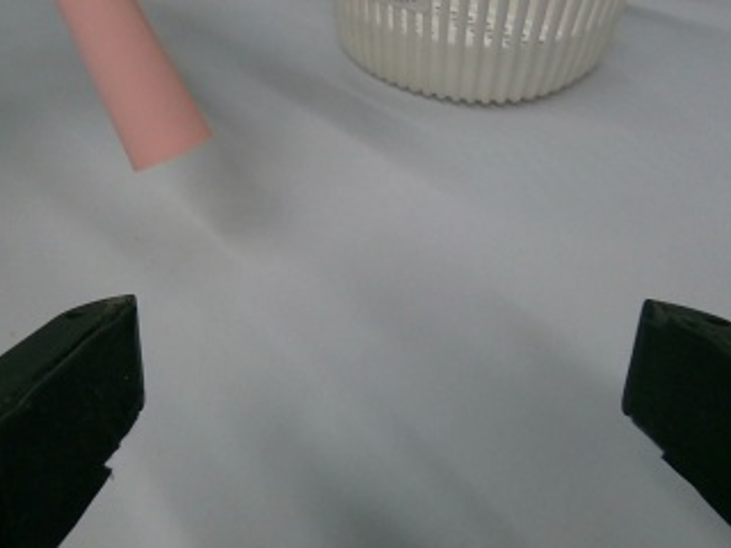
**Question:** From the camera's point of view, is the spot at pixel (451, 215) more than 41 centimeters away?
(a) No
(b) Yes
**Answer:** (a)

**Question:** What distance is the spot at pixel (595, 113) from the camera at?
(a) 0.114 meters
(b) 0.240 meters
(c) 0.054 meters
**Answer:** (b)

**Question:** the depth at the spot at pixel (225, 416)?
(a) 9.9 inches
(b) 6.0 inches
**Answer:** (b)

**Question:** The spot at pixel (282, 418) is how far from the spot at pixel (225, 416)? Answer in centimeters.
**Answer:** 1.8 centimeters

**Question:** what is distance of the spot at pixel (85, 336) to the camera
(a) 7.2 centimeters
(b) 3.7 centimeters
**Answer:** (a)

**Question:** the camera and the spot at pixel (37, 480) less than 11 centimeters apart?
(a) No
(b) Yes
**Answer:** (b)

